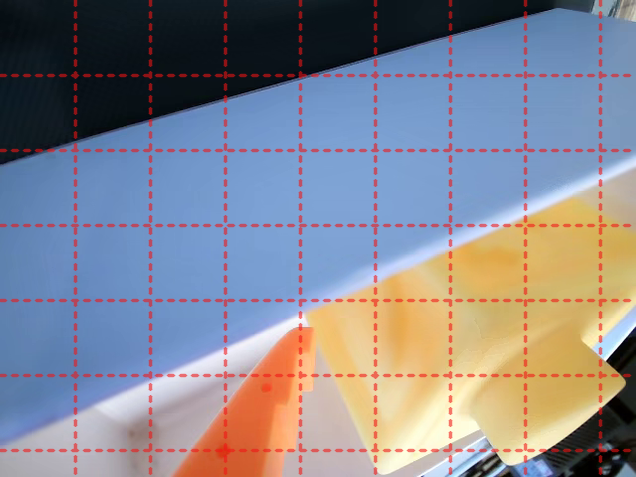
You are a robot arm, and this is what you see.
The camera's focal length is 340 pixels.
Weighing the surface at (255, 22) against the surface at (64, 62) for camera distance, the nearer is the surface at (64, 62).
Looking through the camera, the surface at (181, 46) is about 148 millimetres away.
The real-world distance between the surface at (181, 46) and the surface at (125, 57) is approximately 23 millimetres.
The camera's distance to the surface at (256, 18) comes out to 154 millimetres.
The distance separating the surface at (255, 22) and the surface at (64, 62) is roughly 80 millimetres.
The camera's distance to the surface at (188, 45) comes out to 149 millimetres.
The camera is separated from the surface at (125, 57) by 143 millimetres.
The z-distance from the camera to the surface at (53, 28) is 126 millimetres.
